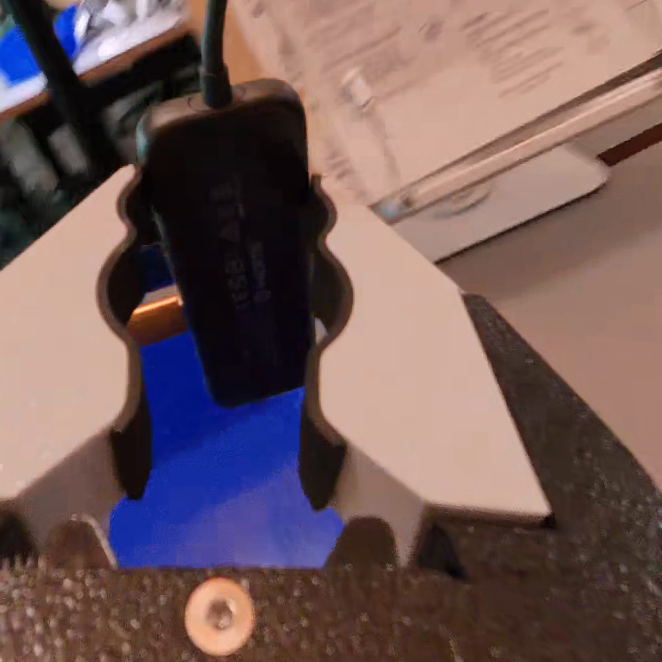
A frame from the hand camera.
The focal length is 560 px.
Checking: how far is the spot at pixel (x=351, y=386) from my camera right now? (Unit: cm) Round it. I'd estimate 8 centimetres.
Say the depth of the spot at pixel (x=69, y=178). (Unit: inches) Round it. Estimated at 69 inches.
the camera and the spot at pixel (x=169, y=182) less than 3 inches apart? No
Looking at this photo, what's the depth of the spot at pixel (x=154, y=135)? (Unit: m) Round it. It's about 0.11 metres away.
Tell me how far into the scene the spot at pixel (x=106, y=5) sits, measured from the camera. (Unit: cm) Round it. Roughly 143 centimetres.
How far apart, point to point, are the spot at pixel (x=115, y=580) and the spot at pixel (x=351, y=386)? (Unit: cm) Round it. Roughly 4 centimetres in a straight line.
